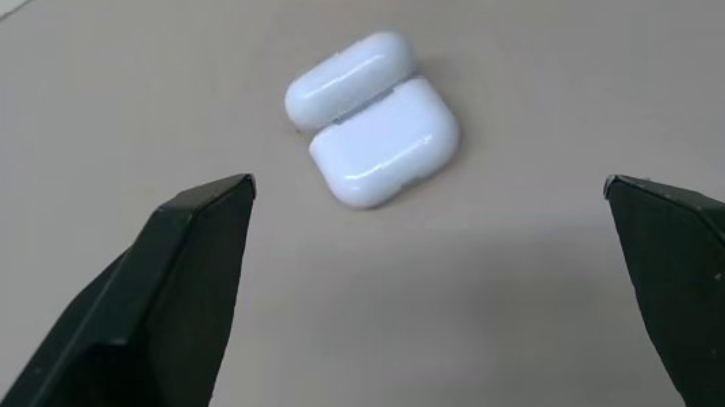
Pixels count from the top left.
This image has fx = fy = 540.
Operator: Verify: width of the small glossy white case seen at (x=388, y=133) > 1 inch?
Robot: yep
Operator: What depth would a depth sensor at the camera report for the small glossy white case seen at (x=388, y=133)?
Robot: 6.8 inches
